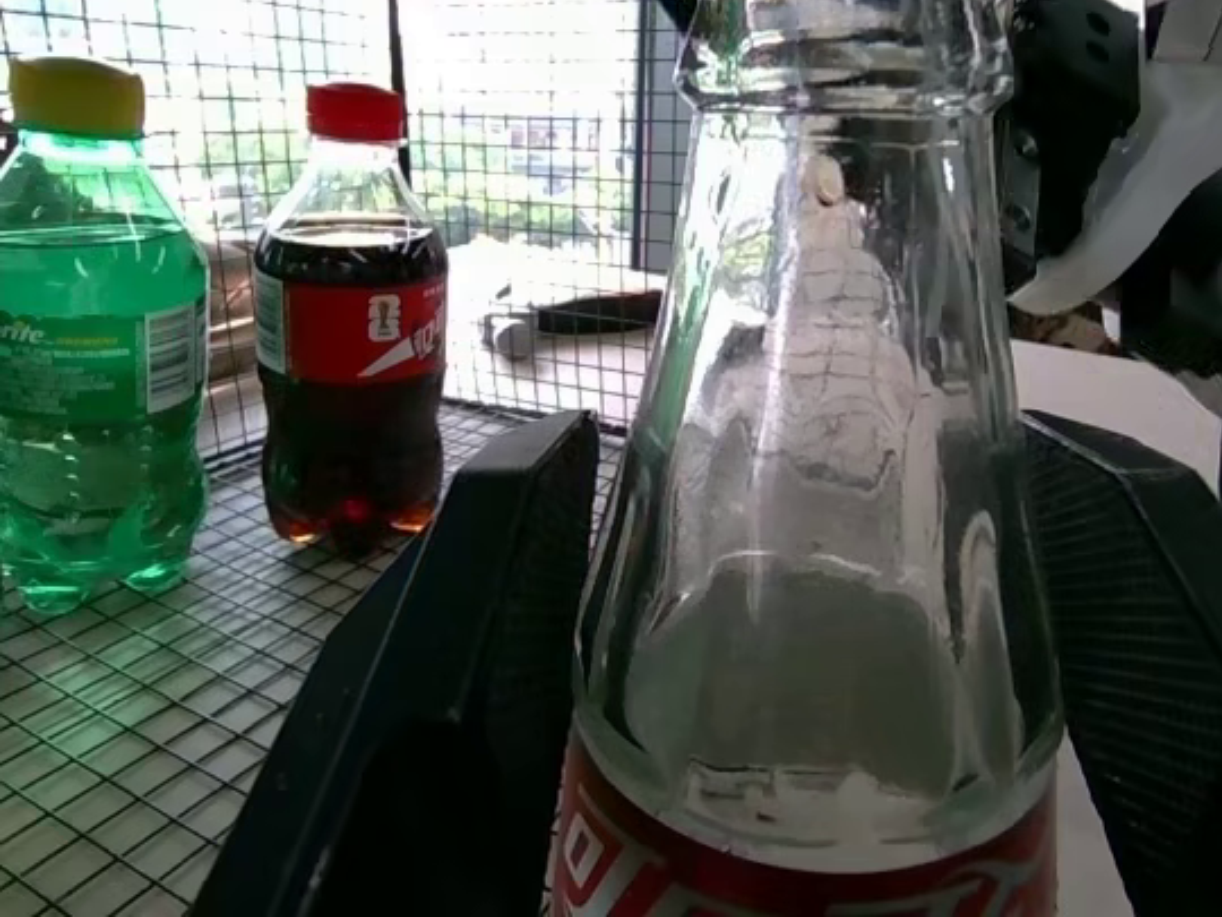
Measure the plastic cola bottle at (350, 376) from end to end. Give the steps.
Actual size ≈ 16.3 cm
Endpoints: (350, 82), (350, 549)
Size in pixels = 549 - 82 = 467 px
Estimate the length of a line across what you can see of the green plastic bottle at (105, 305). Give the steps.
Actual size ≈ 15.8 cm
Endpoints: (105, 66), (105, 585)
Size in pixels = 585 - 66 = 519 px
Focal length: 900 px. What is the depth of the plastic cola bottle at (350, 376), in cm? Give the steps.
Depth = focal length × actual size / size in pixels = 900 × 16.3 / 467 = 31.4 cm
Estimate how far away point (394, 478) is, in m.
0.32
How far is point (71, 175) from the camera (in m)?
0.25
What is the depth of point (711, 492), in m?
0.08
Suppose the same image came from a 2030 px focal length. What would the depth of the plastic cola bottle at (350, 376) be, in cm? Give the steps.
Depth = focal length × actual size / size in pixels = 2030 × 16.3 / 467 = 70.9 cm
